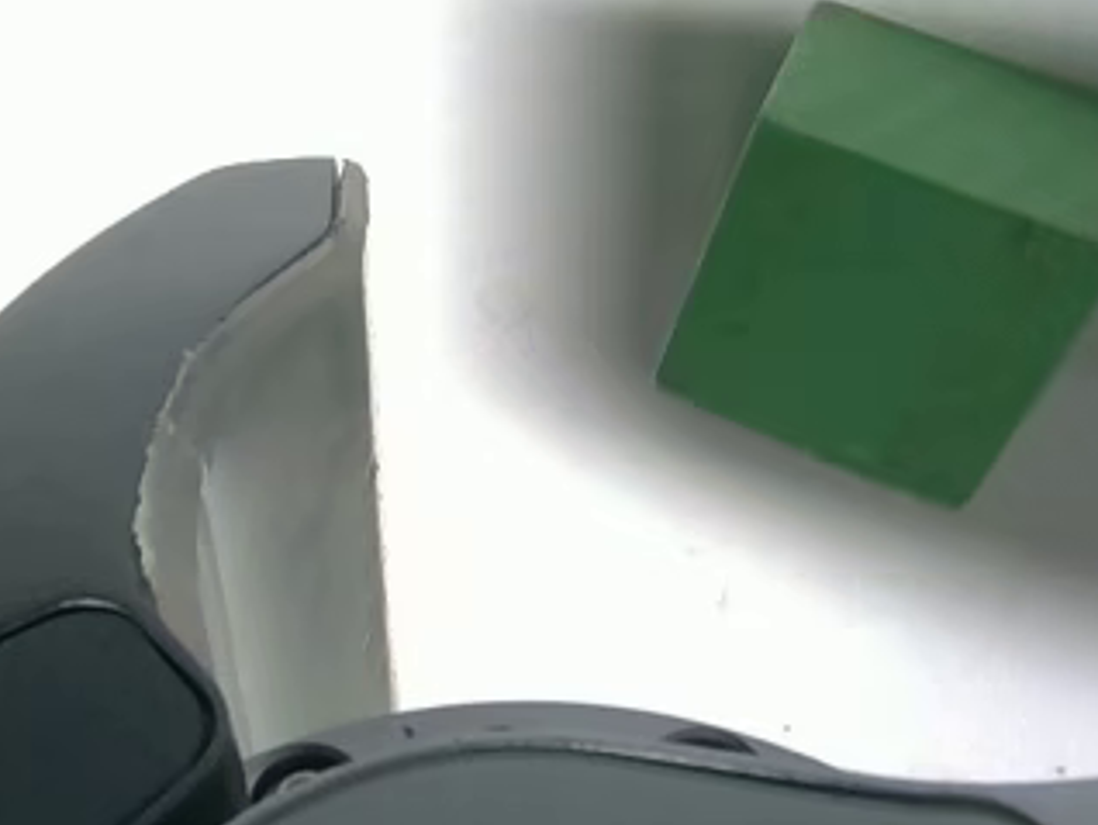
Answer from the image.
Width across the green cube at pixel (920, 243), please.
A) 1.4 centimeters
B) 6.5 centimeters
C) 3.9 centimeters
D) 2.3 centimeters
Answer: C
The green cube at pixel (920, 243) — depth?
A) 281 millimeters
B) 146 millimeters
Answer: B
